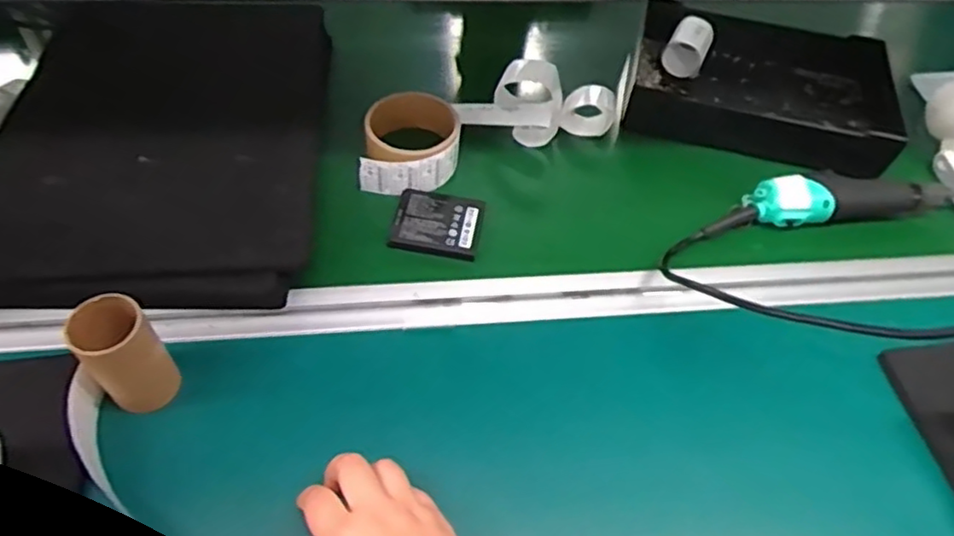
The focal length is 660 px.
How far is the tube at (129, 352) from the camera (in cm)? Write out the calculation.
Endpoints: (88, 299), (158, 410)
Real span ≈ 8.6 cm
Apparent span = √((158 − 88)² + (410 − 299)²) = 131 px
Distance from the camera = focal length × real span / apparent span = 660 × 8.6 / 131 = 43.3 cm
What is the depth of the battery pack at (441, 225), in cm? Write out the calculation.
Endpoints: (394, 217), (479, 232)
Real span ≈ 7.4 cm
Apparent span = √((479 − 394)² + (232 − 217)²) = 86 px
Distance from the camera = focal length × real span / apparent span = 660 × 7.4 / 86 = 56.8 cm
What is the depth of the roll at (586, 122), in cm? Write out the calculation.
Endpoints: (560, 111), (616, 111)
Real span ≈ 5.5 cm
Apparent span = 616 − 560 = 56 px
Distance from the camera = focal length × real span / apparent span = 660 × 5.5 / 56 = 64.8 cm
